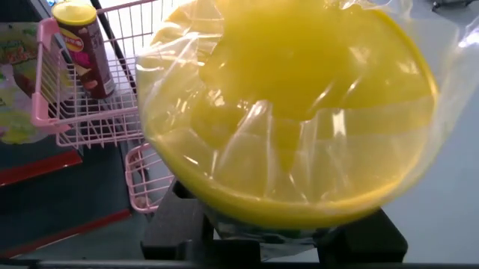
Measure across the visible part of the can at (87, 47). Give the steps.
True span: about 6.8 cm
Opposite edges: (70, 55), (102, 41)
Span in the image = sqrt((102 - 70)^2 + (55 - 41)^2) = 35 px
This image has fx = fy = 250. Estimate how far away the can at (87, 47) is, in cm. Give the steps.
Depth = focal length * true span / span in the image = 250 * 6.8 / 35 = 48.6 cm
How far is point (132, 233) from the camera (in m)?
1.00
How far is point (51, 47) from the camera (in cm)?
55.9
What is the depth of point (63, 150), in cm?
63.2
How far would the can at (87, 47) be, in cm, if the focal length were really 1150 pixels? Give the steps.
Depth = focal length * true span / span in the image = 1150 * 6.8 / 35 = 223.4 cm
